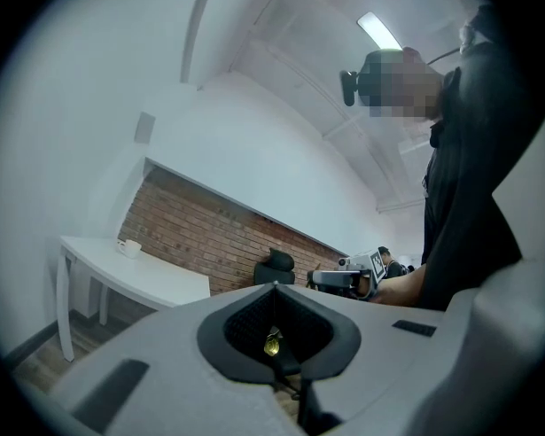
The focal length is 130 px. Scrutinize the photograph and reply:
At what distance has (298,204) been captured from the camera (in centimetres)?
145.0

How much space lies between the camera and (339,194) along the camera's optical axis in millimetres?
1952

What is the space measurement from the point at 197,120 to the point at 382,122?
2.443 meters

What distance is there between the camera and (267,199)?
4.124ft

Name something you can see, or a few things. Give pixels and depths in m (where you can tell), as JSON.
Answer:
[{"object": "white table", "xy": [159, 278], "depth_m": 0.571}, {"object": "white cup", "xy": [128, 247]}, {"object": "black office chair", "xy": [278, 260], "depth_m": 1.188}]

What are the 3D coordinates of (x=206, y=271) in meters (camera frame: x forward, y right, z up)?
(1.015, -0.558, -0.450)

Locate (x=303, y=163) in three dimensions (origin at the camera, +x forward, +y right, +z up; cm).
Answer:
(161.9, 39.4, 69.6)

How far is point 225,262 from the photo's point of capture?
1.110 meters

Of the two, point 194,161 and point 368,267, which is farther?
point 194,161

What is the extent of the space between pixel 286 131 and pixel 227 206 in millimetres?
1237

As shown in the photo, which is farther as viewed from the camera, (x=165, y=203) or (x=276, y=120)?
(x=276, y=120)

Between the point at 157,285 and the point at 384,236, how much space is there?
166.96 inches

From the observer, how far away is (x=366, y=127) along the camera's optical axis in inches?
63.21

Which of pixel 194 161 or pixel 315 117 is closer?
pixel 194 161

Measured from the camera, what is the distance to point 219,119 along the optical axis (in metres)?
1.113

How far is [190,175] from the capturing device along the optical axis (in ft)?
3.077

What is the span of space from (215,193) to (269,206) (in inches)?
20.15

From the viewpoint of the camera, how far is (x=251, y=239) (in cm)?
127.1
